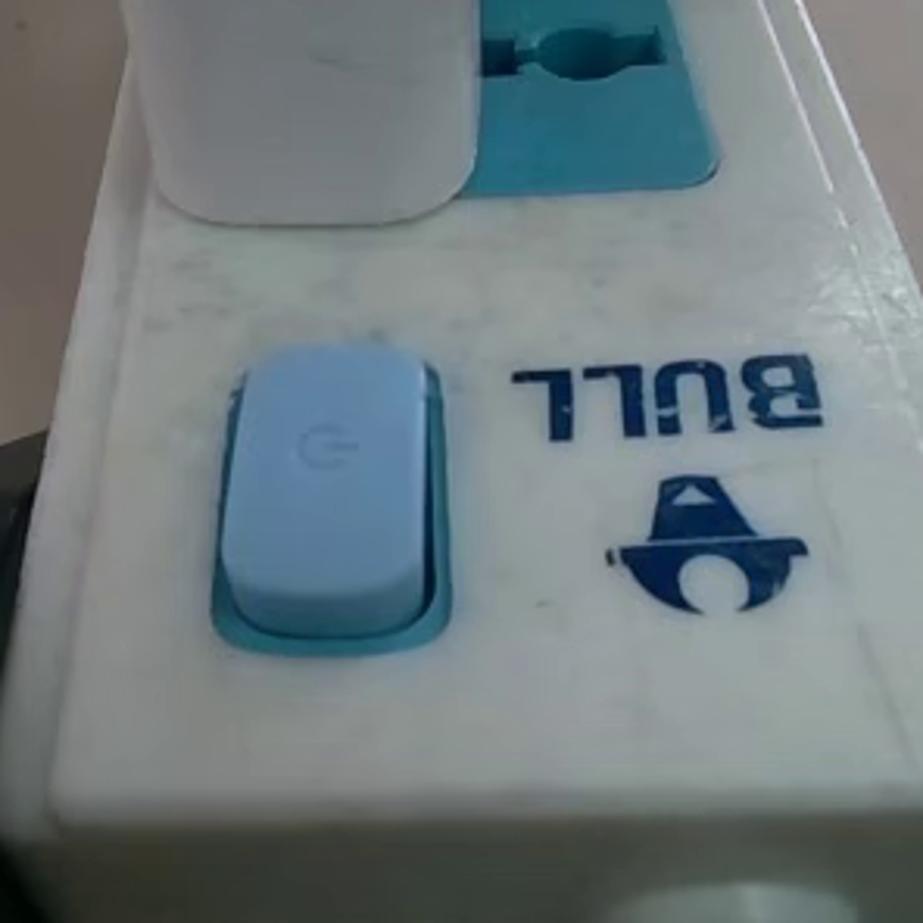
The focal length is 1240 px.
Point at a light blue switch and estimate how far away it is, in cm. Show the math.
Pixel: (328, 475)
Endpoints: (229, 491), (425, 491)
Size in the image = 425 - 229 = 196 px
True size ~ 1.1 cm
Depth = focal length * true size / size in the image = 1240 * 1.1 / 196 = 7.0 cm
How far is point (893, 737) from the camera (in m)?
0.060
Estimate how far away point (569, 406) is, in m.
0.074
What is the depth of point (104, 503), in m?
0.072
